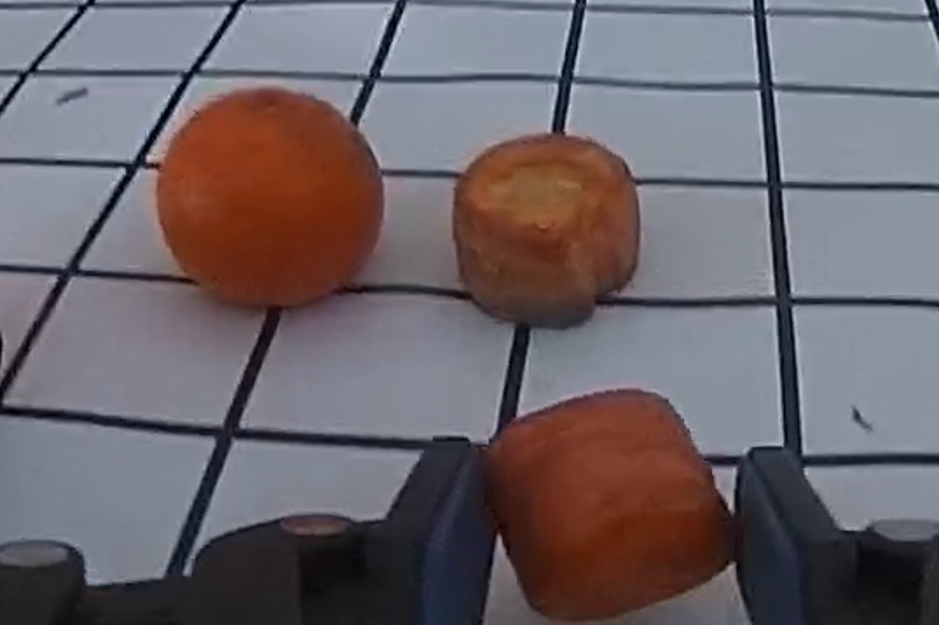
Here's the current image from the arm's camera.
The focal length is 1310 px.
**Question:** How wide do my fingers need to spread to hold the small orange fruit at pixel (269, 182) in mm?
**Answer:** 44 millimeters

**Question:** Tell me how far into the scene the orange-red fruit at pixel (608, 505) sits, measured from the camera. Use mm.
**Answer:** 135 millimeters

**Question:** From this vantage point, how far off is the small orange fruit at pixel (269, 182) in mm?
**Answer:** 231 millimeters

